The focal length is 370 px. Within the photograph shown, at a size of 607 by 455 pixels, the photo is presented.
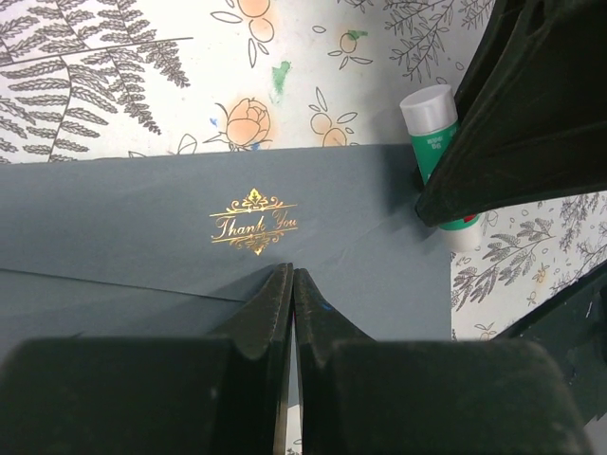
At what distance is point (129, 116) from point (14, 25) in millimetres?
37

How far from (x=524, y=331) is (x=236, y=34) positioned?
247mm

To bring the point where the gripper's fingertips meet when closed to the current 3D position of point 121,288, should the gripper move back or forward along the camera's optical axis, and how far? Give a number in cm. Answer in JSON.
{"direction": "back", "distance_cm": 2.5}

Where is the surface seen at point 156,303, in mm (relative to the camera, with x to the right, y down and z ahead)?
(-49, 26, 130)

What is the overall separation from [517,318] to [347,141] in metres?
0.172

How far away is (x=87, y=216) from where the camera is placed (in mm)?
116

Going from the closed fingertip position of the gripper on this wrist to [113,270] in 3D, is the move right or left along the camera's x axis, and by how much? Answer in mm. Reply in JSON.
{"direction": "left", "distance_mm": 59}

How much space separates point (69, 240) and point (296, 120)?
0.299ft

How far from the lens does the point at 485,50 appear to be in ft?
0.458

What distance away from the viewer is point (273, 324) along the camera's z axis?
0.283 ft

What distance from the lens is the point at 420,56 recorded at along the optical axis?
175 mm

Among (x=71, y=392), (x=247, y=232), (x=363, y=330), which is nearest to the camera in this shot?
(x=71, y=392)

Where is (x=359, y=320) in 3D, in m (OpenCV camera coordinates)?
(0.030, 0.042, 0.175)

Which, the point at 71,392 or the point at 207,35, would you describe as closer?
the point at 71,392

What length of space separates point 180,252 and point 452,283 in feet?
0.486

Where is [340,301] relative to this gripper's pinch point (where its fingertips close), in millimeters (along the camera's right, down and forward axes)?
(21, 14, 18)

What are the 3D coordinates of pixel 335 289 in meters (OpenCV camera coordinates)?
(0.017, 0.026, 0.165)

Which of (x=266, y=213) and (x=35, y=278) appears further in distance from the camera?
(x=266, y=213)

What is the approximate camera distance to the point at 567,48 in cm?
10.8

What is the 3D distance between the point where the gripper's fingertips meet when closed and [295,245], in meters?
0.013

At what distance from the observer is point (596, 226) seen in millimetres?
273

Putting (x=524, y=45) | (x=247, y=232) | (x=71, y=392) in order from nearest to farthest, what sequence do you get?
(x=71, y=392), (x=524, y=45), (x=247, y=232)

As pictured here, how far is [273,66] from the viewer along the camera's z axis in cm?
14.1

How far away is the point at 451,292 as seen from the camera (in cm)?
20.4

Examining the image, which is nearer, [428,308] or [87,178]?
[87,178]

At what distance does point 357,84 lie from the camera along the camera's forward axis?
16.0 centimetres
